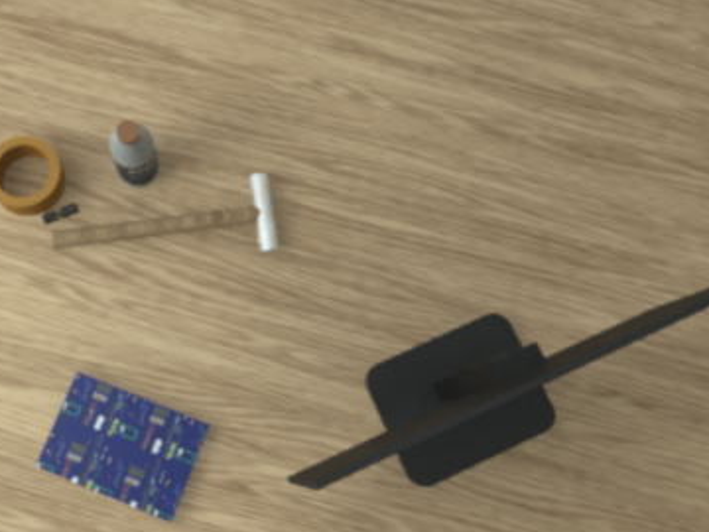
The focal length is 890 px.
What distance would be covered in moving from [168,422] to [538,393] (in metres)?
0.496

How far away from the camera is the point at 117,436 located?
1.157 metres

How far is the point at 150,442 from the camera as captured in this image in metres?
1.162

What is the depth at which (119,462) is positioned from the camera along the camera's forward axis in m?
1.151

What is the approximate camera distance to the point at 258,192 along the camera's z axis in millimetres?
1241

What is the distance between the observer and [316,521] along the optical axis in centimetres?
118.6

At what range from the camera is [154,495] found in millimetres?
1149

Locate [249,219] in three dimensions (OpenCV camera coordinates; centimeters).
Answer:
(-14.7, -6.4, 123.5)

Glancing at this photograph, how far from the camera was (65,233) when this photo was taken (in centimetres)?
118.9

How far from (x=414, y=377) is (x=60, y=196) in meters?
0.549

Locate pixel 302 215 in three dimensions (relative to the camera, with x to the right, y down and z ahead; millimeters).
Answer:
(-75, -71, 1270)

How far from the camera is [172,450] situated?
1164 millimetres

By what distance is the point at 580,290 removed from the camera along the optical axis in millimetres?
1306

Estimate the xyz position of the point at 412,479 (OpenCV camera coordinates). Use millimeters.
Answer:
(72, 276, 1206)
